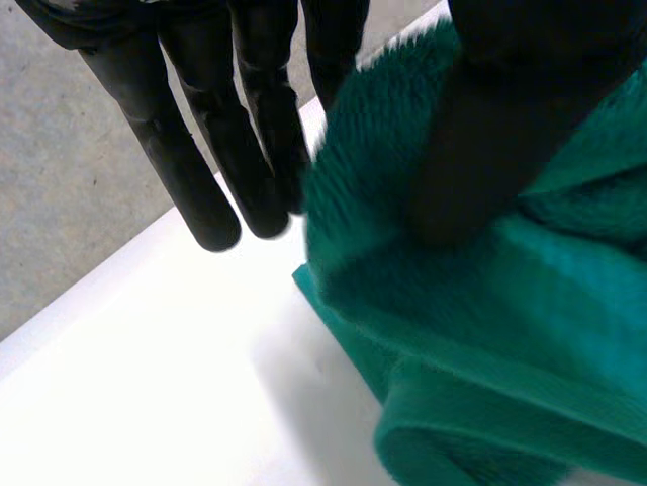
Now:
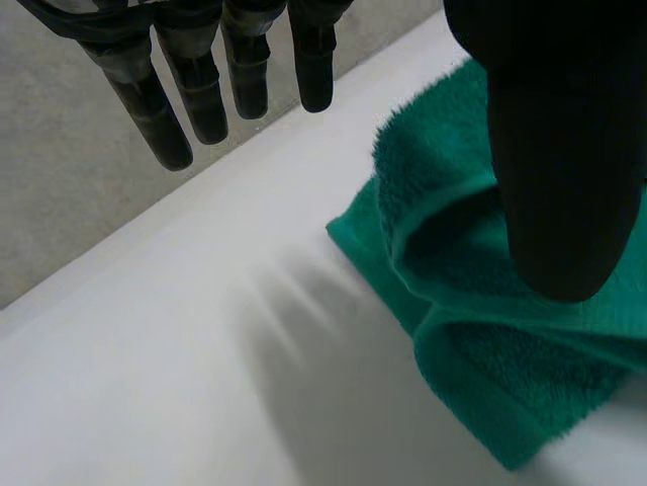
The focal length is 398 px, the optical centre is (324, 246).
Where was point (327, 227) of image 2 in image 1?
[293, 275]
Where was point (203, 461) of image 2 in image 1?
out of view
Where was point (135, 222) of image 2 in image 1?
[104, 267]
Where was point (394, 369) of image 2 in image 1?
[364, 439]
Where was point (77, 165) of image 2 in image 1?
[38, 214]
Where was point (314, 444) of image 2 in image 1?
out of view
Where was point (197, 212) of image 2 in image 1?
[165, 256]
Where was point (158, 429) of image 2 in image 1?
out of view
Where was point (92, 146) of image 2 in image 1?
[53, 193]
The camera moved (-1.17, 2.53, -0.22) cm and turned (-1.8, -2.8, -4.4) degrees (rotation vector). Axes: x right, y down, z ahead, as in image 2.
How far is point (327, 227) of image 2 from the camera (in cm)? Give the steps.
Same point in image 1: (293, 275)
Lens distortion: small
Corrected for the turn = (293, 275) rotated by (1.8, 2.8, 4.4) degrees = (311, 261)
Parallax in y = 261 - 227 = 34 px
Pixels from centre = 261 - 246 = 15 px
Depth = (focal length * move down - pixels from centre * move ahead) / parallax = (398 * 2.53 - 15 * (-0.22)) / 34 = (1006.94 - (-3.3)) / 34 = 1010.24 / 34 = 29.7 cm
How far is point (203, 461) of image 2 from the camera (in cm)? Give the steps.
Same point in image 1: out of view, so can't triangulate
Depth: about 18.4 cm
